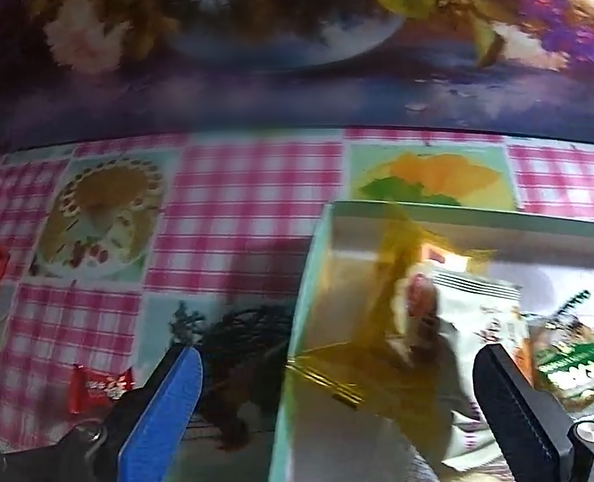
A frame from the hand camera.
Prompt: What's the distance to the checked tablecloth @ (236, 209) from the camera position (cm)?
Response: 27.4

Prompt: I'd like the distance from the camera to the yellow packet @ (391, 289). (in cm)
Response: 17.9

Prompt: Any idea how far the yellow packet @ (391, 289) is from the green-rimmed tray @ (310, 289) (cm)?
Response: 4.7

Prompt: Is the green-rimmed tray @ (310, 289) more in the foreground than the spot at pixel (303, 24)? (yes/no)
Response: Yes

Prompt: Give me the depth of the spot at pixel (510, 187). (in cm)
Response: 25.2

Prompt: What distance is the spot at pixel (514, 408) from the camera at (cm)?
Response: 7.9

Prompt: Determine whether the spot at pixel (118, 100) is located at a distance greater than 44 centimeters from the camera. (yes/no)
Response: No

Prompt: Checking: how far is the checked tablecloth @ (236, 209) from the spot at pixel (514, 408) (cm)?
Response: 22.3

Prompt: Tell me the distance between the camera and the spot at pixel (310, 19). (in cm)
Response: 24.5

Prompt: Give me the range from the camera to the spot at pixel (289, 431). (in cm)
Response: 17.7

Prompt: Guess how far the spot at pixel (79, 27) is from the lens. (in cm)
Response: 26.2

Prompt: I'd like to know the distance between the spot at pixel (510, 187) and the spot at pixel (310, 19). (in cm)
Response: 17.7

